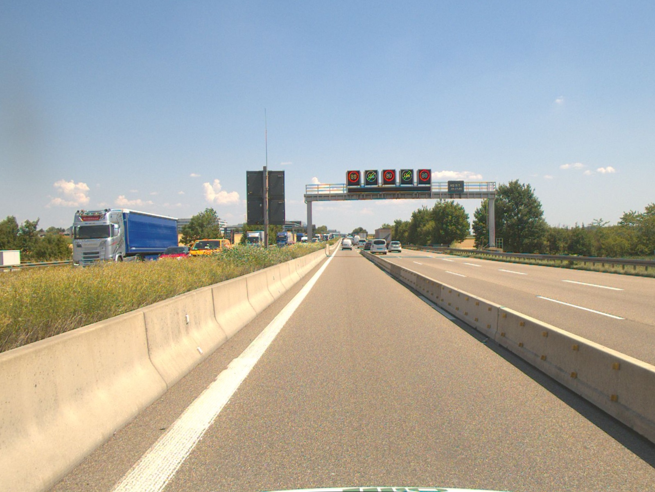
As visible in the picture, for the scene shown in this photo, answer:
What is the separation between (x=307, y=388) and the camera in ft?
23.2

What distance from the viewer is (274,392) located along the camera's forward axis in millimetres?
6893

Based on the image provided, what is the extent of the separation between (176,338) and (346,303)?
30.9 ft

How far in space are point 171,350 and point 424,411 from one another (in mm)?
3106

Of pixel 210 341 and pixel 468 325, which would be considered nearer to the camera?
pixel 210 341

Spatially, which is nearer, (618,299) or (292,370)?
(292,370)

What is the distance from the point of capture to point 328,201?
71655 millimetres

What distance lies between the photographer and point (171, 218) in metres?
55.5

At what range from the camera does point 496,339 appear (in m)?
10.4

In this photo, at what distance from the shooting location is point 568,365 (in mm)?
7116

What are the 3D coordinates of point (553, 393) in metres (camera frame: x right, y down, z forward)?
(2.36, 1.47, 6.80)

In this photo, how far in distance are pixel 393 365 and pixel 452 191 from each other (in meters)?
64.4

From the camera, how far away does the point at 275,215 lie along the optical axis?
31.9m

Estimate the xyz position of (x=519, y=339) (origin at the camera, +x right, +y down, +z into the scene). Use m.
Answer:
(2.71, 1.25, 9.21)

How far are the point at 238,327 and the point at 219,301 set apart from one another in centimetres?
89

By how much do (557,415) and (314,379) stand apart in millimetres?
2731

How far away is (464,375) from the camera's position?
25.4ft

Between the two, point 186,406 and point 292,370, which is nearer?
point 186,406

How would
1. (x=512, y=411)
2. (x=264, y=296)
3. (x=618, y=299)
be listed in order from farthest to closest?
(x=618, y=299)
(x=264, y=296)
(x=512, y=411)

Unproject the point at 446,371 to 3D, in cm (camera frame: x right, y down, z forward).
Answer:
(147, 147, 808)

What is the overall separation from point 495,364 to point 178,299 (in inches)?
160

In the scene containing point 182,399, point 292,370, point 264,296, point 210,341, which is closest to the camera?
point 182,399

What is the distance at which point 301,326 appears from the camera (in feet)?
40.7
